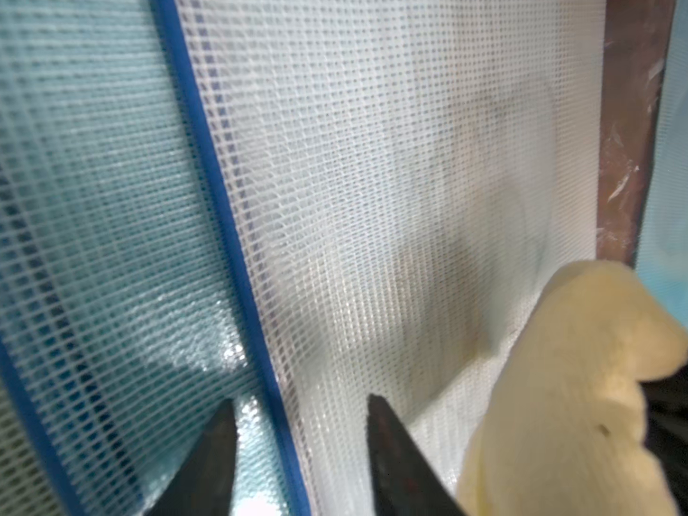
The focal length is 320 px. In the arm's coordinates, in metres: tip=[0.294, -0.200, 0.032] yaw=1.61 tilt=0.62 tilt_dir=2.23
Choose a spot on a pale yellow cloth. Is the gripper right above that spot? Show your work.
Pale yellow cloth: at (556, 453)
Spot straight below the gripper: (282, 387)
Offset right in the picture ≈ 0.065 m
Offset up in the picture ≈ -0.012 m
Picture right, in the arm's axes = (cos(yaw), sin(yaw)) = (cos(1.61), sin(1.61)) = (-0.039, 0.999)
Picture up, in the arm's axes = (-sin(yaw), cos(yaw)) = (-0.999, -0.039)
Move = offset right × picture right + offset up × picture up = 0.065 × (-0.039, 0.999) + (-0.012) × (-0.999, -0.039) = (0.009, 0.065) m
New position = tip + move = (0.294, -0.200) + (0.009, 0.065) = (0.303, -0.135) m
Distance to move = √(0.009² + 0.065²) = 0.066 m
Lined up (within 0.02 m)? 0.066 ≥ 0.02, so no
